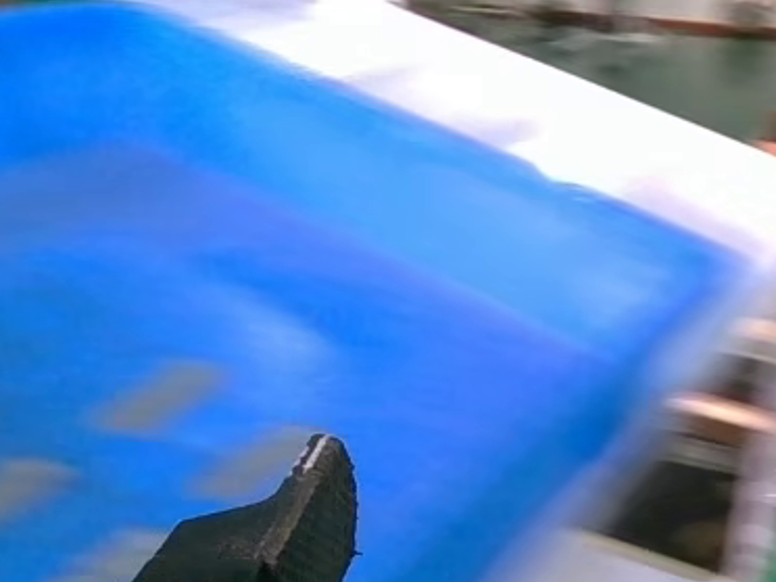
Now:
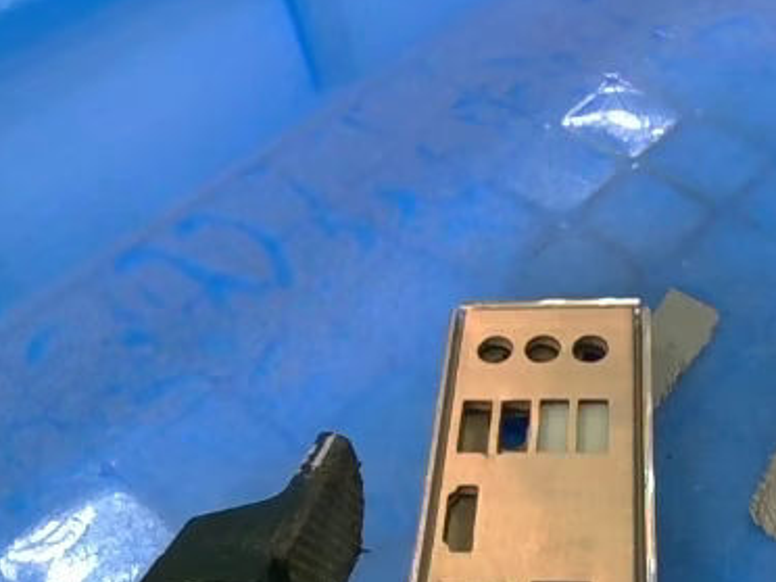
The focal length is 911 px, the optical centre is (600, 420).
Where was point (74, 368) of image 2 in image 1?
out of view
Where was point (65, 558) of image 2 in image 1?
out of view
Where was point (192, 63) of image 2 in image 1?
out of view
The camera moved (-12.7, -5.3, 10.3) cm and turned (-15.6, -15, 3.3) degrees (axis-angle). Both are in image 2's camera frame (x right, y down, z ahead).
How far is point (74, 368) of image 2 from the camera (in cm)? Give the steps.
Same point in image 1: out of view, so can't triangulate
Depth ≈ 24.0 cm
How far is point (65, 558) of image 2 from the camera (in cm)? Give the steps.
Same point in image 1: out of view, so can't triangulate
Depth ≈ 20.4 cm
